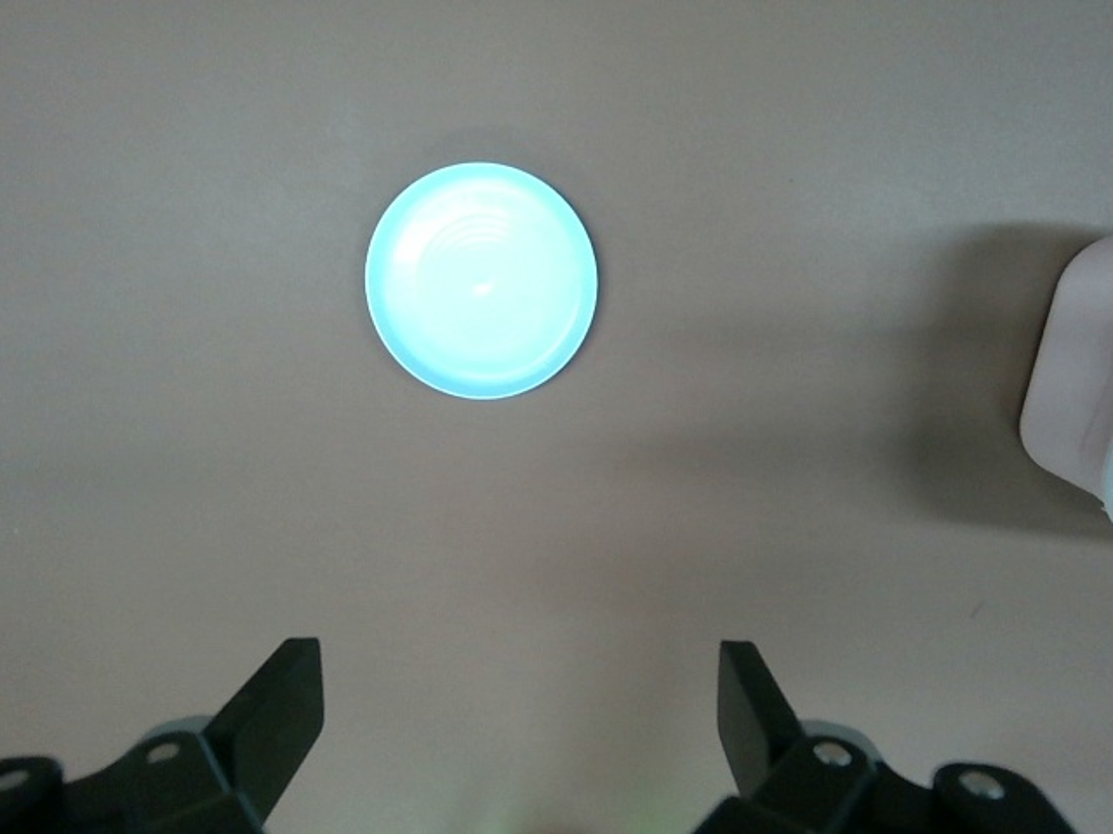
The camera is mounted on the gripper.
<question>Looking at the picture, what's the actual width of the blue plate?</question>
<answer>about 187 millimeters</answer>
